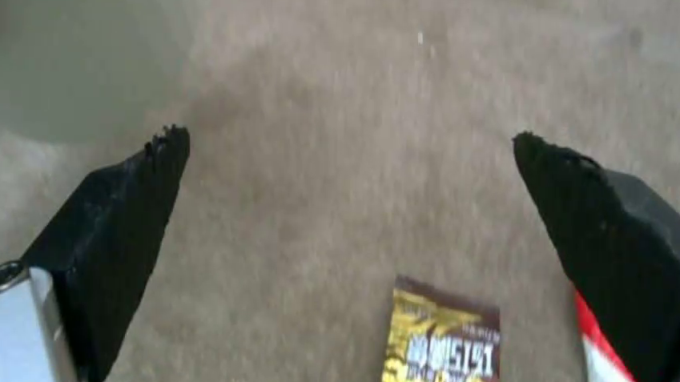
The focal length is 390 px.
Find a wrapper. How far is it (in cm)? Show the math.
Position in the image: (442, 351)
Edge pixels: (387, 335), (500, 351)
Span in the image = sqrt((500 - 387)**2 + (351 - 335)**2) = 114 px
Physical span ~ 7.8 cm
Depth = focal length * physical span / span in the image = 390 * 7.8 / 114 = 26.7 cm
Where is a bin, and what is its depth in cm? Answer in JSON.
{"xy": [69, 14], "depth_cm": 19.6}
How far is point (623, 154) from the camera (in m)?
0.38
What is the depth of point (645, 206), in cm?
8.0
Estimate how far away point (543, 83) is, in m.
0.46
